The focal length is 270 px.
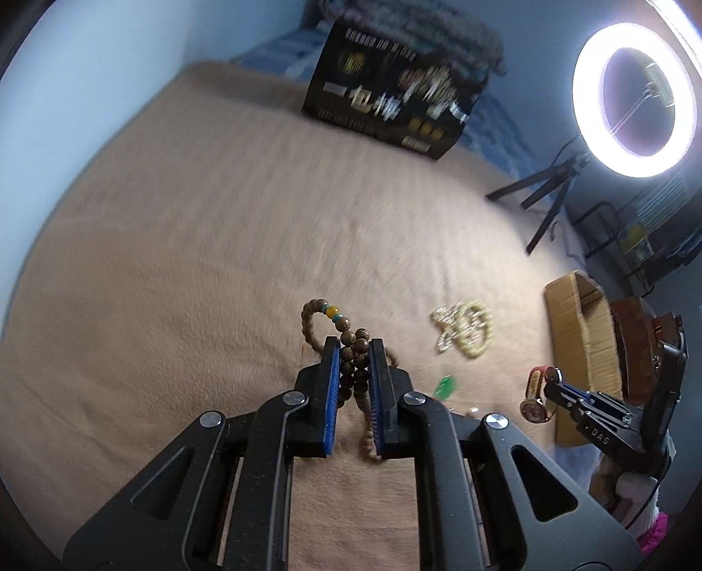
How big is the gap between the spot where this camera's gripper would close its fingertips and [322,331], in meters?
0.086

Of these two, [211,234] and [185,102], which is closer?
[211,234]

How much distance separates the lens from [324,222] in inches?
10.36

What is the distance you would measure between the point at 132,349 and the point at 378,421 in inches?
7.47

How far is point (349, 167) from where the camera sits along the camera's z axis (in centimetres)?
31.6

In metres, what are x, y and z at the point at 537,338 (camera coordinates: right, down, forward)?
(0.259, 0.085, 0.306)

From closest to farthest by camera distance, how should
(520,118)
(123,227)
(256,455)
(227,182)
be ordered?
1. (256,455)
2. (123,227)
3. (227,182)
4. (520,118)

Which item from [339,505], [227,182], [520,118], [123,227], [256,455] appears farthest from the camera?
[520,118]

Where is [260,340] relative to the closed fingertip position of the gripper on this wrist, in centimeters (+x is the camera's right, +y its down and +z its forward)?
(-6.9, 1.3, 6.2)

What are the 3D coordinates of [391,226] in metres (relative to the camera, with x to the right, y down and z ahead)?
(0.044, -0.056, 0.293)

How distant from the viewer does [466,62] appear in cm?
71.4

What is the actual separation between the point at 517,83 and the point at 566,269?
54.49 inches

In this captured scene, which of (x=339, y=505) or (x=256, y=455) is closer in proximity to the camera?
(x=256, y=455)

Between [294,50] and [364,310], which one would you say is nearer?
[364,310]

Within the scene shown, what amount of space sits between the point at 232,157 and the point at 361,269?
0.622ft

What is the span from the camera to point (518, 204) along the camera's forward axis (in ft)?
1.529

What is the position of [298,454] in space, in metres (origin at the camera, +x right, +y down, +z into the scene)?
(-0.015, 0.051, 0.065)

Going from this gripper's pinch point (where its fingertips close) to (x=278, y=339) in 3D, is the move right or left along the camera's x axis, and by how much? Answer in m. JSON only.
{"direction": "left", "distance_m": 0.056}

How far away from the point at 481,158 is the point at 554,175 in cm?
19.0

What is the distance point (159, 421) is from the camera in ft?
0.446

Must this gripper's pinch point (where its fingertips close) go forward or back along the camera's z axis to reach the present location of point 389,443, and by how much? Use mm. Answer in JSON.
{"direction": "back", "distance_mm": 65}

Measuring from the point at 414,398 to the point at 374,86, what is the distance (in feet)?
1.211

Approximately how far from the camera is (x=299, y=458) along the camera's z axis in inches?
6.39

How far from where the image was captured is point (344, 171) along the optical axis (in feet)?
1.012

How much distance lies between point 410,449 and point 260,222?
0.734 feet

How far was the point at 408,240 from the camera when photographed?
29.4 cm

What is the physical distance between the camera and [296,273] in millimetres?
228
